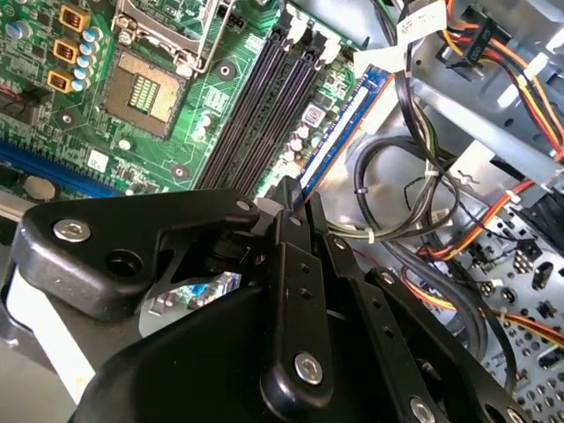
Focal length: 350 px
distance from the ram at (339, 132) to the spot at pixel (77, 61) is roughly 0.15 m
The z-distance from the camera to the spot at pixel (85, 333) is 0.06 m.
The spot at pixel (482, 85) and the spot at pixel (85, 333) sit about 0.24 m from each other.
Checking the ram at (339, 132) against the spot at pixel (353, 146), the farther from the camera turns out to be the spot at pixel (353, 146).
